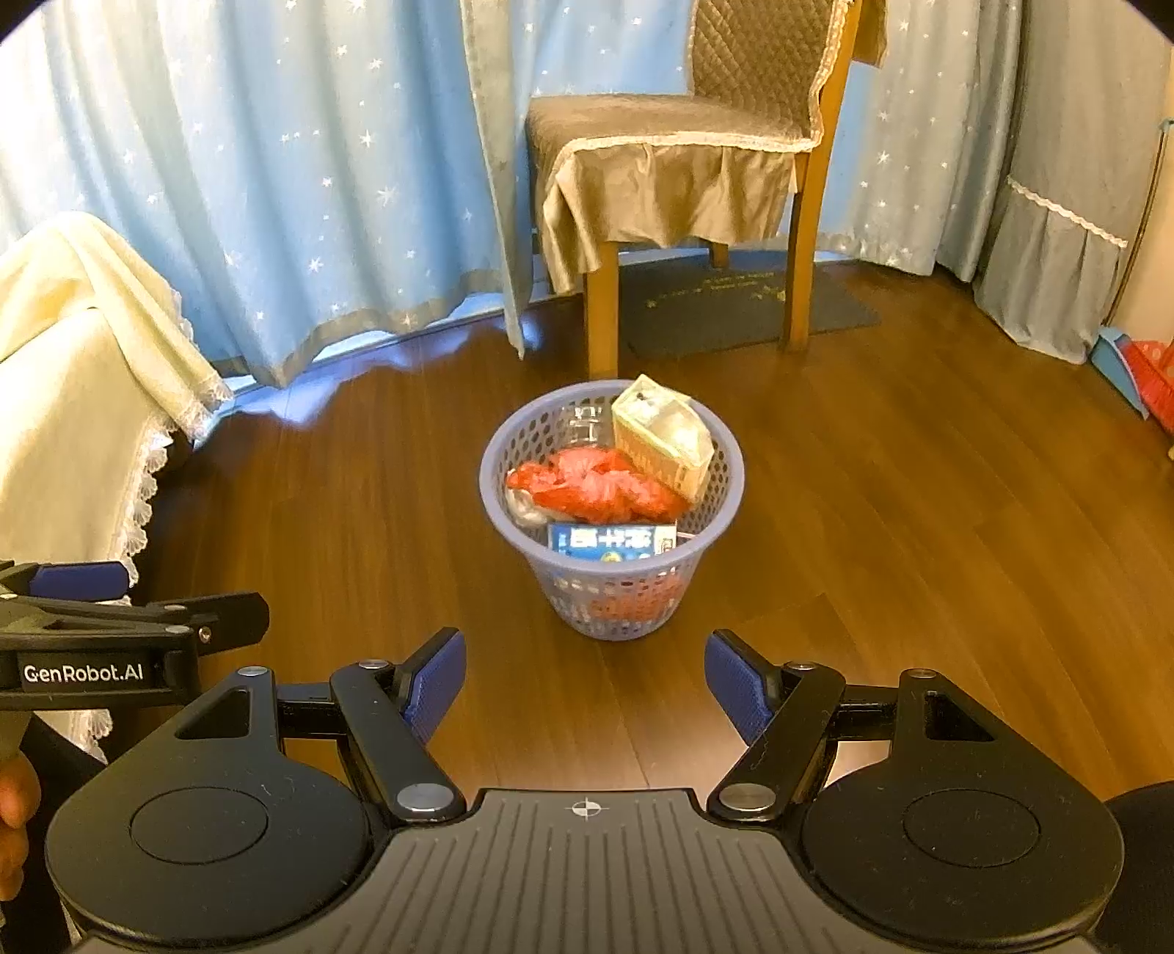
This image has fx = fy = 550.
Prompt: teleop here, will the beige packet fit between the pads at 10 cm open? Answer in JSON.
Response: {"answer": true}

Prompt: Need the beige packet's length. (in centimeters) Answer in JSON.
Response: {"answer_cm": 10.3}

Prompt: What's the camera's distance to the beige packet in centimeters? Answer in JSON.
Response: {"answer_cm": 46.7}

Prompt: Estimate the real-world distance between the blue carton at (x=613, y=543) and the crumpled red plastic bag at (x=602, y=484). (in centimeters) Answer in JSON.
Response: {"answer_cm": 6.2}

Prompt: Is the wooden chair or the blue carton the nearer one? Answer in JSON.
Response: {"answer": "blue carton"}

